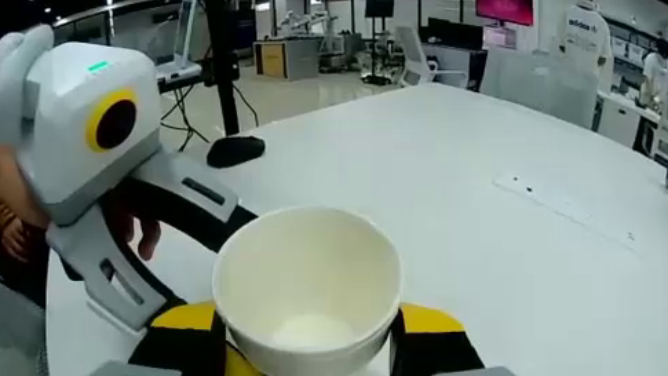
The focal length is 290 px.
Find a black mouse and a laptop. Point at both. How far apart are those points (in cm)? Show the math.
Black mouse: at (229, 152), depth ~ 47.1 cm
Laptop: at (181, 66), depth ~ 45.0 cm
Difference across the image ~ 17.4 cm
Depth difference = 47.1 - 45.0 = 2.1 cm
Total distance = sqrt(difference across the image**2 + depth difference**2) = sqrt(17.4**2 + 2.1**2) = 17.5 cm
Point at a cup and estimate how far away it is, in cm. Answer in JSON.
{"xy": [306, 278], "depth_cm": 12.2}
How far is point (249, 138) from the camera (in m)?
0.507
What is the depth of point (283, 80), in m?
4.960
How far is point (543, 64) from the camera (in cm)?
69.5
